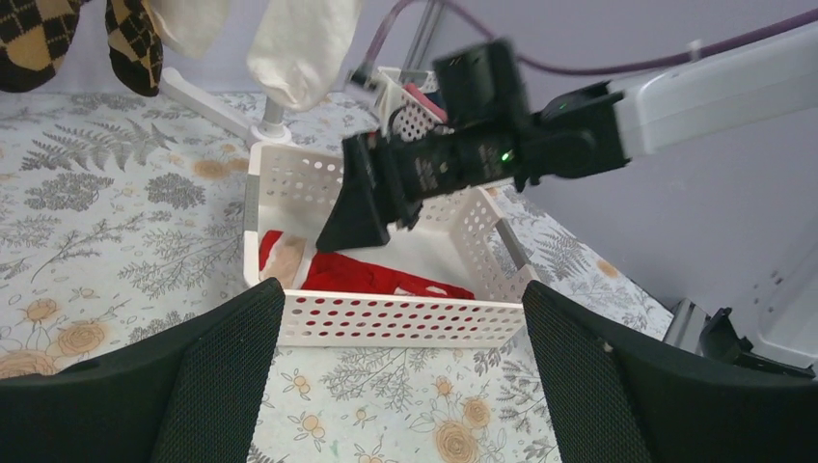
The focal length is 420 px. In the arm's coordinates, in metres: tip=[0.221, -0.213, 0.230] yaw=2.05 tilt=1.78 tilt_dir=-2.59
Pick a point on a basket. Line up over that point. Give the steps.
Basket: at (441, 251)
Where the gripper would land: below the image
Error right in the image ≈ 0.131 m
Error up in the image ≈ 0.324 m
Image right, in the arm's axes = (cos(yaw), sin(yaw)) = (cos(2.05), sin(2.05)) = (-0.461, 0.887)
Image up, in the arm's axes = (-sin(yaw), cos(yaw)) = (-0.887, -0.461)
Move = error right * image right + error up * image up = 0.131 * (-0.461, 0.887) + 0.324 * (-0.887, -0.461) = (-0.348, -0.033) m
Target = tip + move = (0.221, -0.213) + (-0.348, -0.033) = (-0.127, -0.246) m
Length of the move = sqrt((-0.348)^2 + (-0.033)^2) = 0.350 m
Lined up before the move (within 0.02 m)? 0.350 >= 0.02, so no
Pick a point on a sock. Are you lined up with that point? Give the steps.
Sock: at (302, 40)
Where the gripper would land: below the image
Error right in the image ≈ -0.102 m
Error up in the image ≈ 0.343 m
Image right, in the arm's axes = (cos(yaw), sin(yaw)) = (cos(2.05), sin(2.05)) = (-0.461, 0.887)
Image up, in the arm's axes = (-sin(yaw), cos(yaw)) = (-0.887, -0.461)
Move = error right * image right + error up * image up = -0.102 * (-0.461, 0.887) + 0.343 * (-0.887, -0.461) = (-0.257, -0.249) m
Target = tip + move = (0.221, -0.213) + (-0.257, -0.249) = (-0.036, -0.462) m
Length of the move = sqrt((-0.257)^2 + (-0.249)^2) = 0.358 m
Lined up (within 0.02 m)? 0.358 >= 0.02, so no
